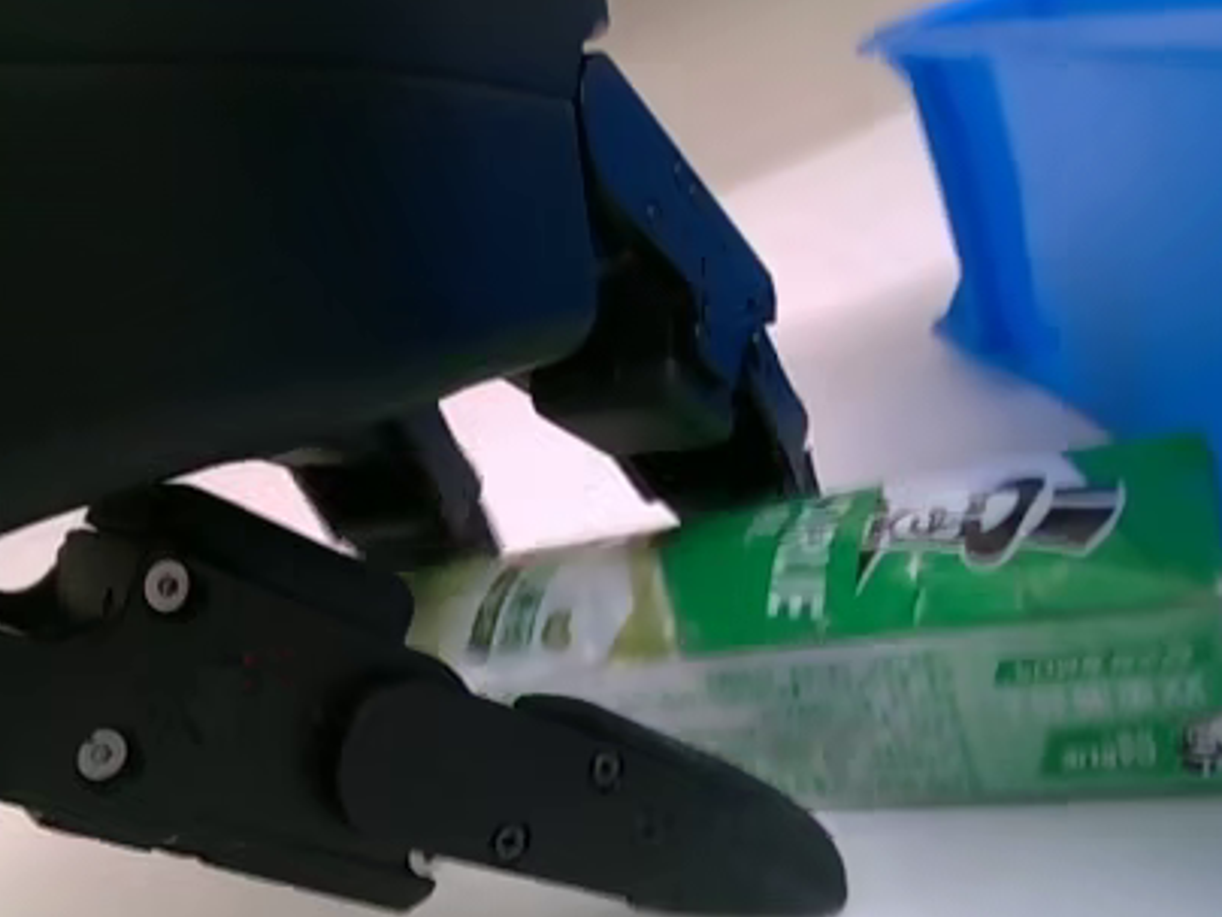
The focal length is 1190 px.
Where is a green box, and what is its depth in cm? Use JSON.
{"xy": [884, 631], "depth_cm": 12.1}
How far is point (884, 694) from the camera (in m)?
0.12
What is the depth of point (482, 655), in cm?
14.6
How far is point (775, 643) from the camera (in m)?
0.13
